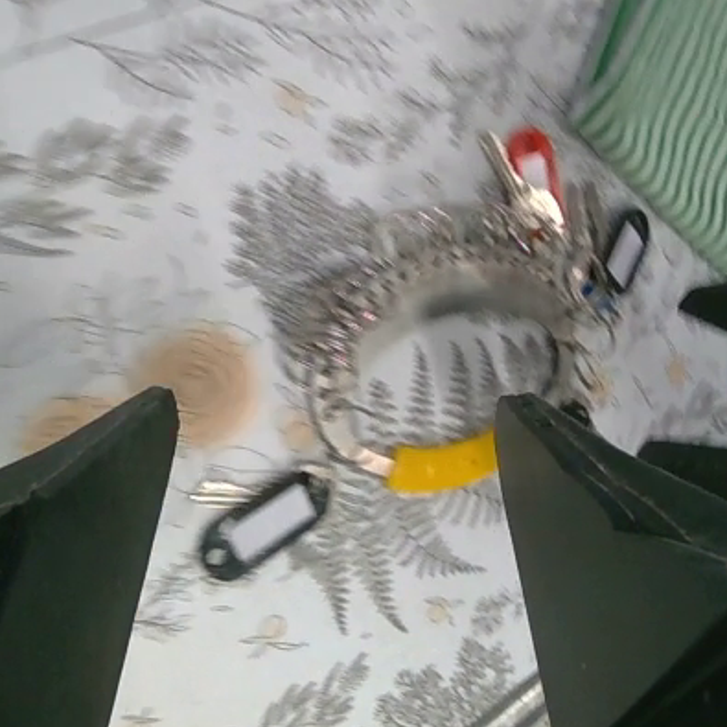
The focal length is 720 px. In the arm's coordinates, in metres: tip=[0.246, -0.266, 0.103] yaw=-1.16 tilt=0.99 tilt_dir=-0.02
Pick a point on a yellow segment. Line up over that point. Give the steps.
Yellow segment: pixel (426, 470)
Going straight down, the gripper lands at: (180, 373)
Offset right in the image ≈ 0.094 m
Offset up in the image ≈ -0.041 m
Image right, in the arm's axes = (cos(yaw), sin(yaw)) = (cos(-1.16), sin(-1.16)) = (0.399, -0.917)
Image up, in the arm's axes = (-sin(yaw), cos(yaw)) = (0.917, 0.399)
Move = offset right · image right + offset up · image up = 0.094 · (0.399, -0.917) + (-0.041) · (0.917, 0.399) = (0.000, -0.103) m
Target = tip + move = (0.246, -0.266) + (0.000, -0.103) = (0.246, -0.369) m
Length of the move = √(0.000² + (-0.103)²) = 0.103 m
Lined up already (within 0.02 m)? 0.103 ≥ 0.02, so no
